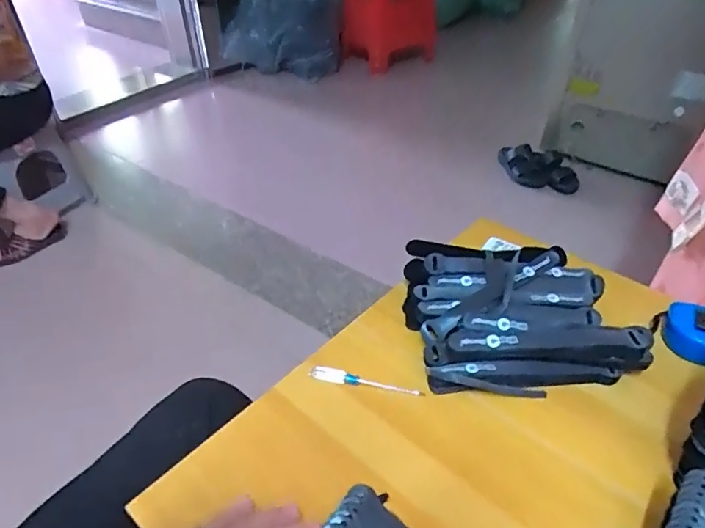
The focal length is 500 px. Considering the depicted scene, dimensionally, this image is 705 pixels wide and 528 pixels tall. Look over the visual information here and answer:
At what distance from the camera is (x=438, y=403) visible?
512 millimetres

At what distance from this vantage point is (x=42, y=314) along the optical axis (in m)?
1.476

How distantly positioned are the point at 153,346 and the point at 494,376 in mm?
1215

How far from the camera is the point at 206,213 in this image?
5.343 ft

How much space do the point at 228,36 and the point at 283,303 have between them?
5.954ft

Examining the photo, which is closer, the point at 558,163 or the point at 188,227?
the point at 188,227

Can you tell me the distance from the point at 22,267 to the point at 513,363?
1476mm

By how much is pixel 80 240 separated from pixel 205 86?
1.138 metres

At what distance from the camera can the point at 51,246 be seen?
149.1cm

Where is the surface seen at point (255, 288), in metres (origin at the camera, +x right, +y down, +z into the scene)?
(-0.276, 0.070, 1.442)

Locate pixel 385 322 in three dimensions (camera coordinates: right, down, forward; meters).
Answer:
(0.039, 0.069, 0.598)

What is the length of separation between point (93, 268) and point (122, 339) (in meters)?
0.245

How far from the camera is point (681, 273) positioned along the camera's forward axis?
78.3 cm

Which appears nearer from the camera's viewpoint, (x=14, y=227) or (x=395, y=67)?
(x=14, y=227)

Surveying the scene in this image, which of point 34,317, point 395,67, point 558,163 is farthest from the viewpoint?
point 395,67

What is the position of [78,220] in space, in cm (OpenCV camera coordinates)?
(-89.3, -14.3, 164.6)

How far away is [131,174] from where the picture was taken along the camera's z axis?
176.2cm

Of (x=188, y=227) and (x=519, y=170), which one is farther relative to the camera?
(x=519, y=170)

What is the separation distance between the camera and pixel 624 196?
1.620 meters

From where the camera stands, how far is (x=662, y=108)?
1.556 m

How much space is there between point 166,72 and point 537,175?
197.6cm

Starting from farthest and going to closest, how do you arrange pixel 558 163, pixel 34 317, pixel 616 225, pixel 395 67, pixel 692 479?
pixel 395 67, pixel 558 163, pixel 616 225, pixel 34 317, pixel 692 479

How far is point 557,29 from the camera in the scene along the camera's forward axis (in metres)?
2.513
